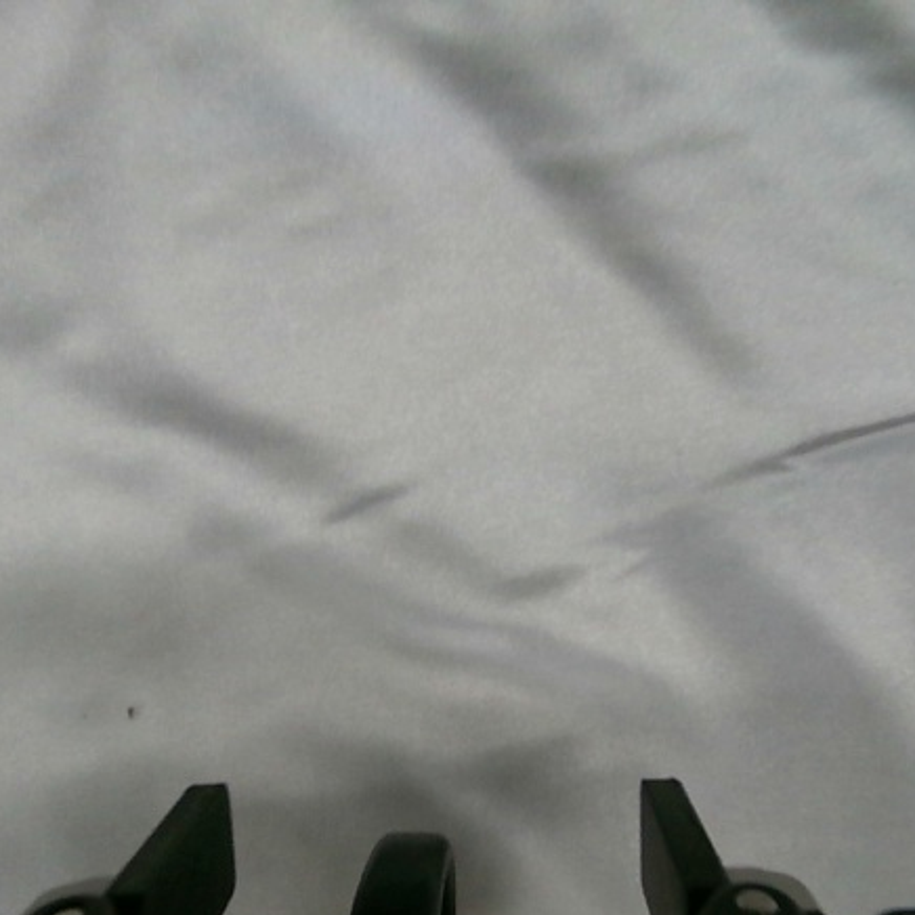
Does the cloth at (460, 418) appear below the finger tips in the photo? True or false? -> False
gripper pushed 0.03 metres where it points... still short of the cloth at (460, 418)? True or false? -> True
